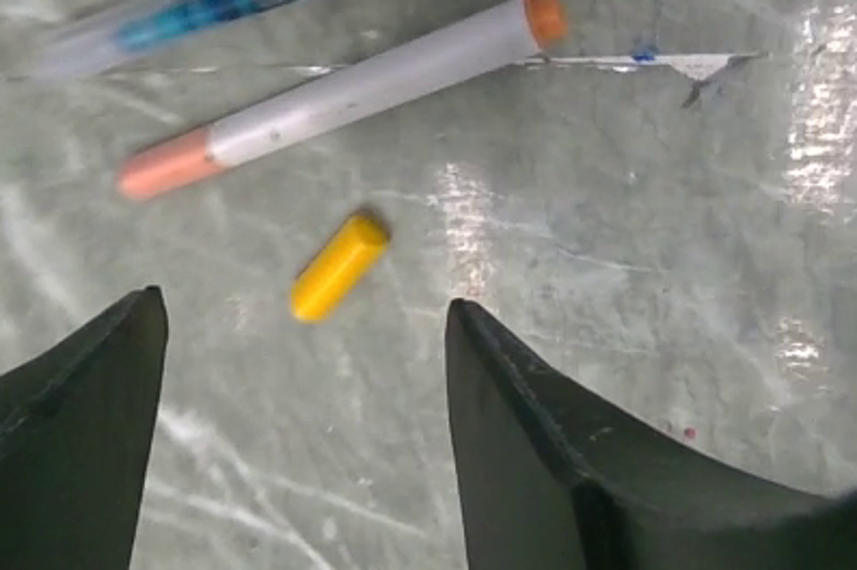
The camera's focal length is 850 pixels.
Q: If the aim is to nudge the yellow cap at (359,242) so it ends up further from the salmon-pink pen cap at (178,163), should the gripper contact the yellow cap at (359,242) on its left or right side from the camera's perspective?
A. left B. right
A: A
Q: If a divider is placed between the salmon-pink pen cap at (178,163) and the yellow cap at (359,242), on which side of it in the image does the salmon-pink pen cap at (178,163) end up, right or left?
A. right B. left
A: B
